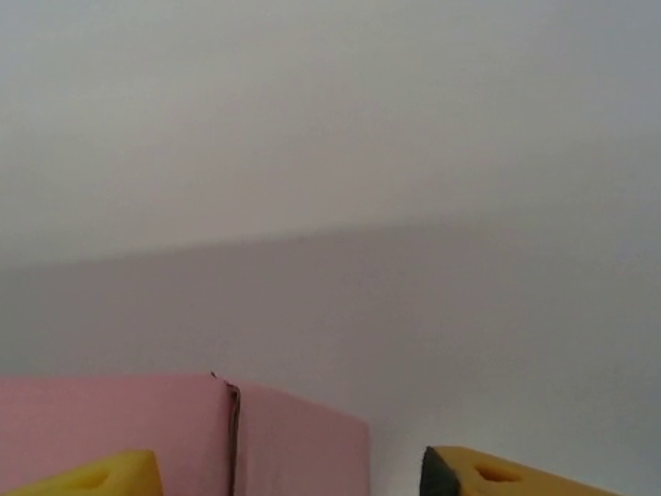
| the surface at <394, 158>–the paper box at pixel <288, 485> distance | 135 mm |
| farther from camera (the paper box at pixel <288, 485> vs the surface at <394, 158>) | The surface at <394, 158> |
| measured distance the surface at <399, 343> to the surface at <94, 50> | 220 mm |
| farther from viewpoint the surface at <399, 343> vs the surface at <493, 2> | The surface at <493, 2> |
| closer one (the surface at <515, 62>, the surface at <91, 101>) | The surface at <515, 62> |
